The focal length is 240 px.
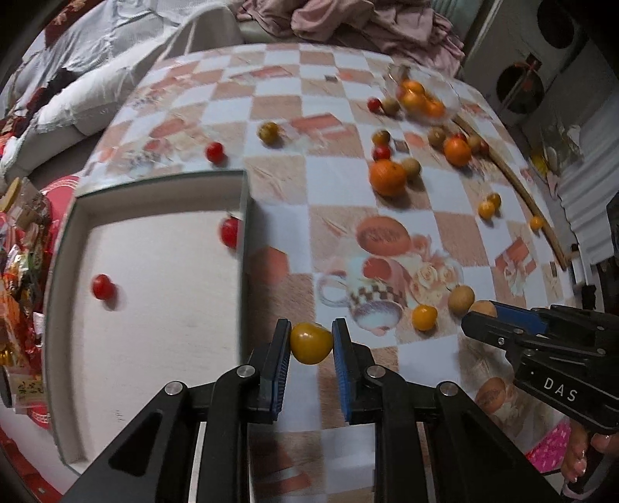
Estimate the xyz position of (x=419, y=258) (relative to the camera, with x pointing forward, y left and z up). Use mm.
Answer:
(205, -99, 5)

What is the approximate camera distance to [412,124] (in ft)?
0.91

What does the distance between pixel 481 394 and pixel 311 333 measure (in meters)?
0.20

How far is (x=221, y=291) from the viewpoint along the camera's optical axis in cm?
17.4

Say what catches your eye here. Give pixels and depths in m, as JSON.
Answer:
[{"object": "white tray", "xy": [154, 309], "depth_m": 0.161}, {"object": "small yellow tomato", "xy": [311, 343], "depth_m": 0.108}]

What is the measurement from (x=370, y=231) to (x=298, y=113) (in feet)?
0.59

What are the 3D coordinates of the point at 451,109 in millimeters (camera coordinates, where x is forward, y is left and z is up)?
(252, -205, 228)

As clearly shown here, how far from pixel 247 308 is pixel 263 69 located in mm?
381

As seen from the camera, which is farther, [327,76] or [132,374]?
[327,76]

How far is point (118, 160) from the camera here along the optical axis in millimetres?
214

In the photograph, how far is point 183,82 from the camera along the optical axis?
0.28m

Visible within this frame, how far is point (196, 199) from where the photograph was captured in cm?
19.9

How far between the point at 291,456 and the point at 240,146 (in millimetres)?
296

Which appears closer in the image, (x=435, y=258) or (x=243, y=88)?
(x=435, y=258)

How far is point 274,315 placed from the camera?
0.18 m

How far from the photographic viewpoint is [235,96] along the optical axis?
0.26 meters

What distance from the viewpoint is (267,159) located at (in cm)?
22.6
